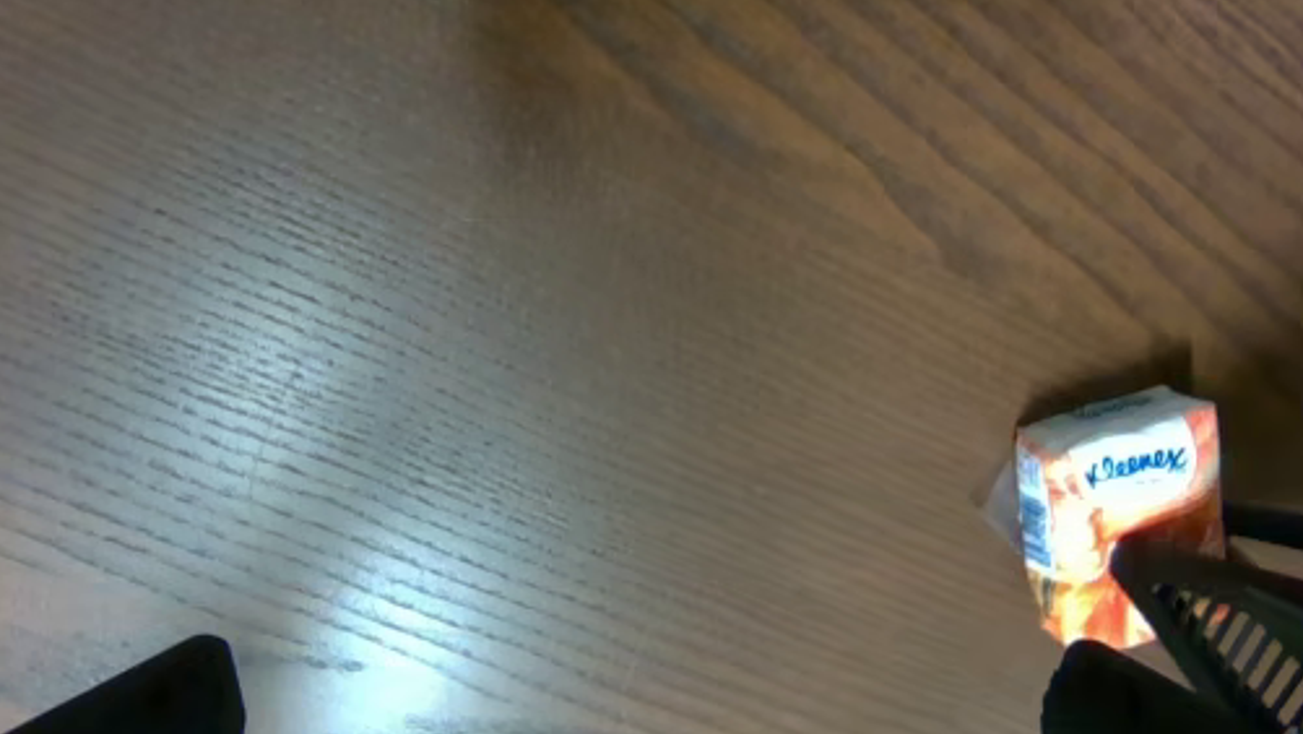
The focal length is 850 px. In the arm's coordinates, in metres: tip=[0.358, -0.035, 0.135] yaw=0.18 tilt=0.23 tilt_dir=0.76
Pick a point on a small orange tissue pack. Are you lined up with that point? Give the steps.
Small orange tissue pack: pixel (1117, 462)
Where the gripper would land: (536, 339)
Gap right in the picture ≈ 0.162 m
Gap up in the picture ≈ -0.033 m
Picture right, in the arm's axes = (cos(yaw), sin(yaw)) = (cos(0.18), sin(0.18)) = (0.984, 0.179)
Picture up, in the arm's axes = (-sin(yaw), cos(yaw)) = (-0.179, 0.984)
Move = gap right × picture right + gap up × picture up = 0.162 × (0.984, 0.179) + (-0.033) × (-0.179, 0.984) = (0.165, -0.003) m
Target = tip + move = (0.358, -0.035) + (0.165, -0.003) = (0.523, -0.038) m
Distance to move = √(0.165² + (-0.003)²) = 0.165 m
Lined up (within 0.02 m)? 0.165 ≥ 0.02, so no
